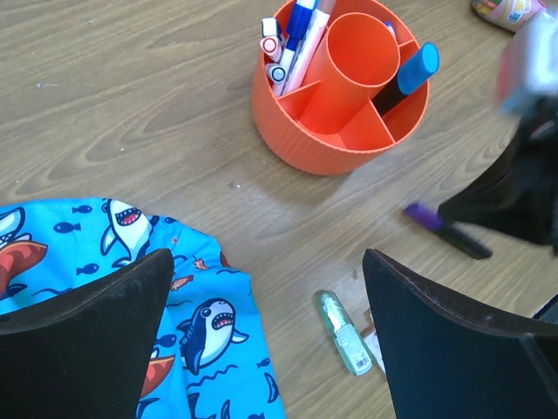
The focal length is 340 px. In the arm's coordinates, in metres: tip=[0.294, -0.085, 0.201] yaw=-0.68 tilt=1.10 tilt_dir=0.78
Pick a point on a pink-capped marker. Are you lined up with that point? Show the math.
Pink-capped marker: at (270, 45)
Where the gripper would land if lowered straight down: (236, 272)
Offset right in the picture ≈ 0.010 m
Offset up in the picture ≈ 0.143 m
Picture right, in the arm's axes = (cos(yaw), sin(yaw)) = (cos(-0.68), sin(-0.68)) = (0.778, -0.629)
Picture up, in the arm's axes = (-sin(yaw), cos(yaw)) = (0.629, 0.778)
Move = offset right × picture right + offset up × picture up = 0.010 × (0.778, -0.629) + 0.143 × (0.629, 0.778) = (0.098, 0.105) m
New position = tip + move = (0.294, -0.085) + (0.098, 0.105) = (0.392, 0.020) m
Distance to move = √(0.098² + 0.105²) = 0.144 m
Lined up (within 0.02 m)? 0.144 ≥ 0.02, so no
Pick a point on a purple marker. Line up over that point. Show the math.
Purple marker: at (417, 211)
Where the gripper would land if lowered straight down: (236, 272)
Offset right in the picture ≈ 0.196 m
Offset up in the picture ≈ 0.067 m
Picture right, in the arm's axes = (cos(yaw), sin(yaw)) = (cos(-0.68), sin(-0.68)) = (0.778, -0.629)
Picture up, in the arm's axes = (-sin(yaw), cos(yaw)) = (0.629, 0.778)
Move = offset right × picture right + offset up × picture up = 0.196 × (0.778, -0.629) + 0.067 × (0.629, 0.778) = (0.195, -0.071) m
New position = tip + move = (0.294, -0.085) + (0.195, -0.071) = (0.489, -0.156) m
Distance to move = √(0.195² + (-0.071)²) = 0.208 m
Lined up already (within 0.02 m)? 0.208 ≥ 0.02, so no
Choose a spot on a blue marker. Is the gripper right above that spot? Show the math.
Blue marker: at (423, 65)
Where the gripper would land if lowered straight down: (236, 272)
Offset right in the picture ≈ 0.125 m
Offset up in the picture ≈ 0.147 m
Picture right, in the arm's axes = (cos(yaw), sin(yaw)) = (cos(-0.68), sin(-0.68)) = (0.778, -0.629)
Picture up, in the arm's axes = (-sin(yaw), cos(yaw)) = (0.629, 0.778)
Move = offset right × picture right + offset up × picture up = 0.125 × (0.778, -0.629) + 0.147 × (0.629, 0.778) = (0.190, 0.036) m
New position = tip + move = (0.294, -0.085) + (0.190, 0.036) = (0.484, -0.049) m
Distance to move = √(0.190² + 0.036²) = 0.193 m
Lined up (within 0.02 m)? 0.193 ≥ 0.02, so no
